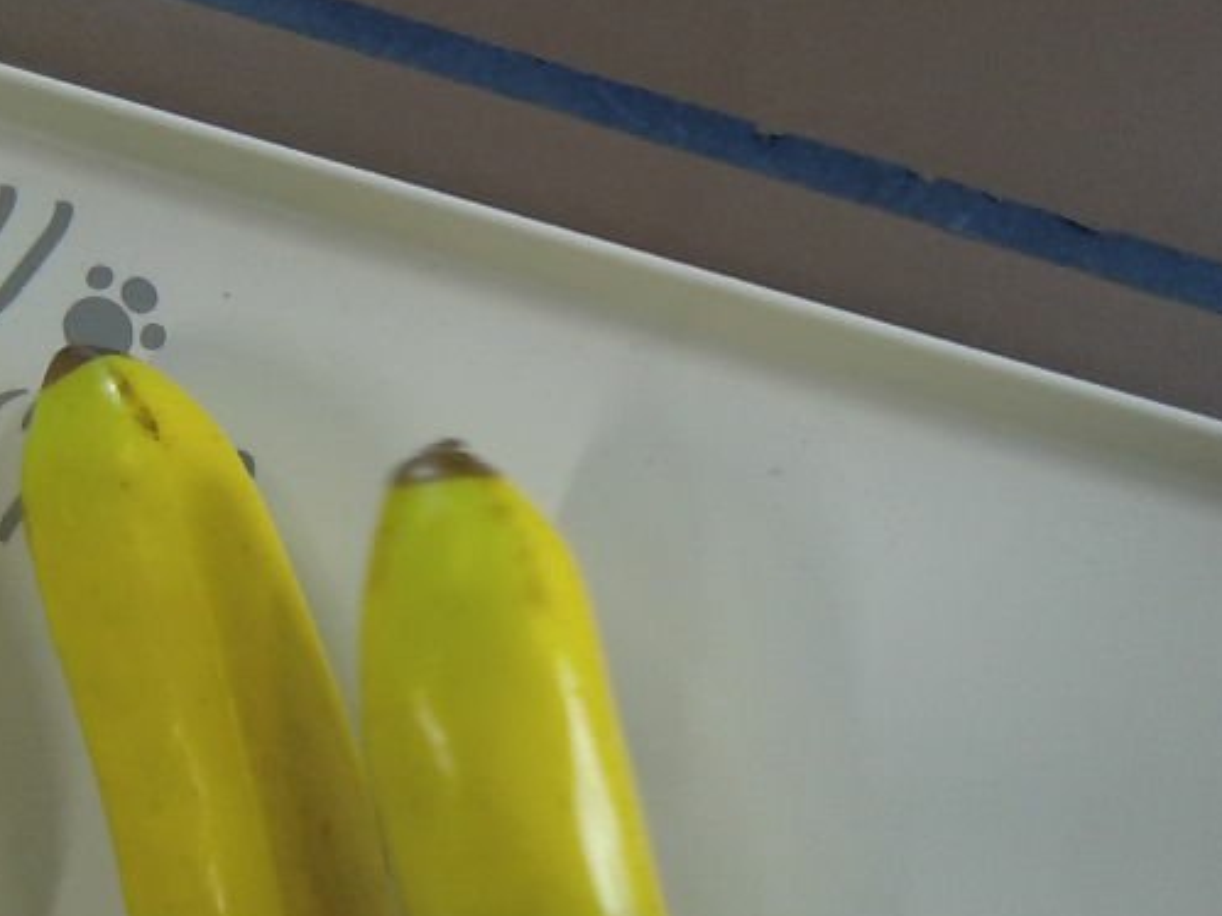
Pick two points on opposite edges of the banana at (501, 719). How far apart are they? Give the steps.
Physical size ≈ 3.5 cm
Edges: (365, 753), (609, 693)
Size in the image = √((609 - 365)² + (753 - 693)²) = 251 px
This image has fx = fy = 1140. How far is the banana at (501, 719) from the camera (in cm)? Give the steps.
Distance = focal length · physical size / size in the image = 1140 · 3.5 / 251 = 15.9 cm
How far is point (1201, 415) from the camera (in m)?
0.210
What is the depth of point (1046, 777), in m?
0.198
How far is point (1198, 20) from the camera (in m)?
0.224
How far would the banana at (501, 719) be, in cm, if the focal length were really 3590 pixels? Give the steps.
Distance = focal length · physical size / size in the image = 3590 · 3.5 / 251 = 50.1 cm
